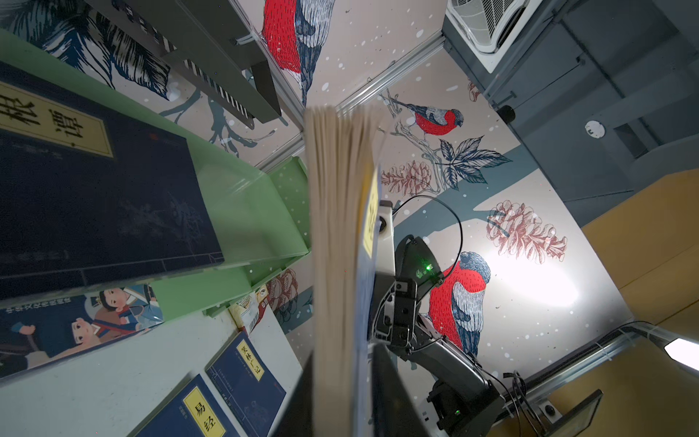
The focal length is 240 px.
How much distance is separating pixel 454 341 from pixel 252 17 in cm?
94.0

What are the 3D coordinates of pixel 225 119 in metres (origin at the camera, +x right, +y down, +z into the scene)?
(-0.312, -0.223, 0.627)

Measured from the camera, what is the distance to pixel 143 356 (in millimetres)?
402

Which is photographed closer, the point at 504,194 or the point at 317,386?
the point at 317,386

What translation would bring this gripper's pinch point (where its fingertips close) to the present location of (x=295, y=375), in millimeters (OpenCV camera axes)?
(-155, 398, 631)

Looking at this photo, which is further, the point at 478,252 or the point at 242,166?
the point at 478,252

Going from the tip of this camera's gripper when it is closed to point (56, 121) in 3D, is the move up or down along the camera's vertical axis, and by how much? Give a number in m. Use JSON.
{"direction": "up", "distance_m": 0.105}

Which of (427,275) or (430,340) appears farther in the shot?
(430,340)

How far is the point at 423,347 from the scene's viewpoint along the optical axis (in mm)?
381

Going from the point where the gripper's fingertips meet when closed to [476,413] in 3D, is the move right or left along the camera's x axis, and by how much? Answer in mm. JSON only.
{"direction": "right", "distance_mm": 220}

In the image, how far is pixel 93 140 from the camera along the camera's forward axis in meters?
0.172

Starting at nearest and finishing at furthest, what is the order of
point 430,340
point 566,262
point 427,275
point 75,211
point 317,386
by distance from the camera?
point 317,386 < point 75,211 < point 427,275 < point 430,340 < point 566,262

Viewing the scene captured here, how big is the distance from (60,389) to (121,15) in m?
0.407

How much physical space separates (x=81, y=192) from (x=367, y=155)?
0.596 feet

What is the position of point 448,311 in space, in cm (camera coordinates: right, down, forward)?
(31.7, 29.2, 77.9)

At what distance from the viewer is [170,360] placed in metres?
0.436

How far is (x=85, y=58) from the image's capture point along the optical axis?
0.366 metres

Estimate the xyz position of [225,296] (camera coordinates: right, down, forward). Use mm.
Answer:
(-229, 146, 459)

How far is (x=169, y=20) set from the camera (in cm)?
23.3

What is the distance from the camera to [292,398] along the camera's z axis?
0.068m

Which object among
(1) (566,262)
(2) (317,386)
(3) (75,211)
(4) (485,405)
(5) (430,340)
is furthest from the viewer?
(1) (566,262)

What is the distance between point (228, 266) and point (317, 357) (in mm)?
229

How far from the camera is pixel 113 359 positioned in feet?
1.197

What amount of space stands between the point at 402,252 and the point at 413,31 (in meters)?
0.702

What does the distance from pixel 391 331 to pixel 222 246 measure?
0.203 m

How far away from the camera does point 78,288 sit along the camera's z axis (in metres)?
0.129

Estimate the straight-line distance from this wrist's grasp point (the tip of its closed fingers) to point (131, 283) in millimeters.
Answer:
158
